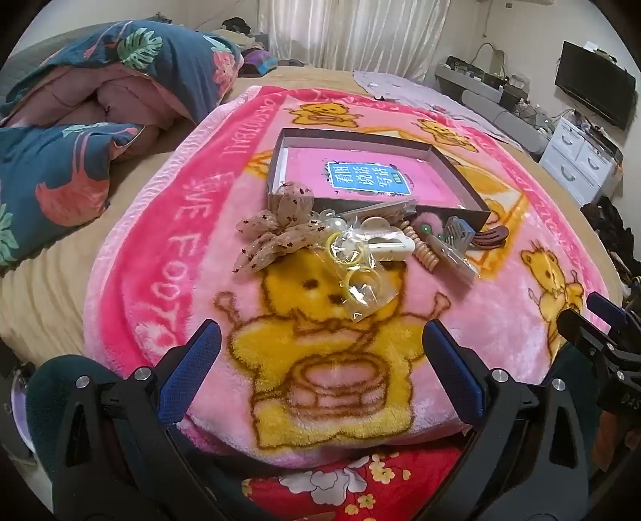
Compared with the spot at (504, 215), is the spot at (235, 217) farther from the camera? no
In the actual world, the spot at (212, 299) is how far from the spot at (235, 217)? 11.6 centimeters
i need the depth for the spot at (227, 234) 26.3 centimeters
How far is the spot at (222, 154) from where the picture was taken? 39.9 centimeters
